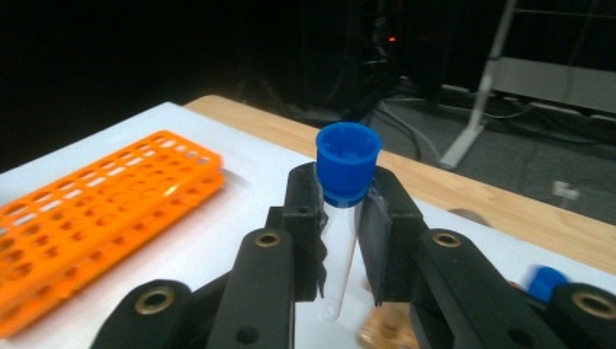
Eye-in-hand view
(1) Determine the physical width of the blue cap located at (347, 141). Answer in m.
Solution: 0.013 m
